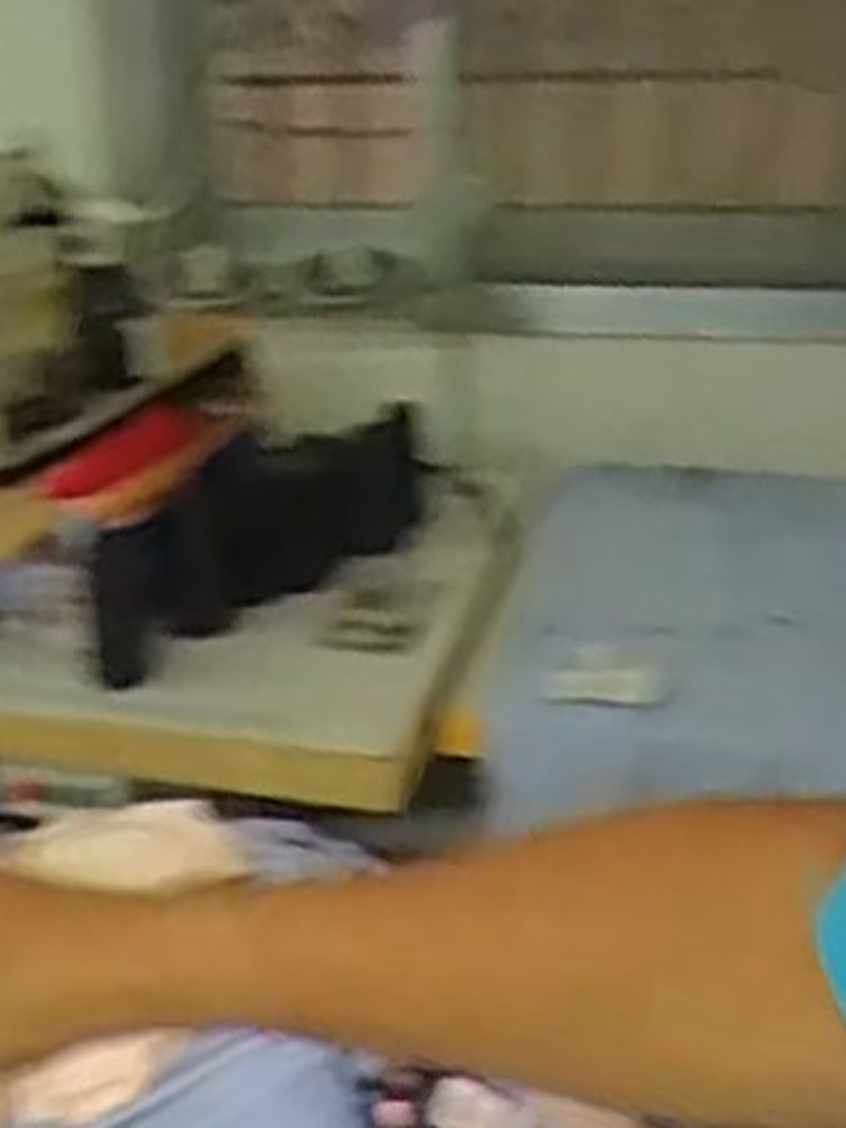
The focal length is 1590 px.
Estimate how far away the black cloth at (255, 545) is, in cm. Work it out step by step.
Endpoints: (92, 609), (416, 438)
True size ≈ 30.9 cm
Size in the image = √((416 − 92)² + (609 − 438)²) = 366 px
Depth = focal length × true size ÷ size in the image = 1590 × 30.9 ÷ 366 = 134.2 cm
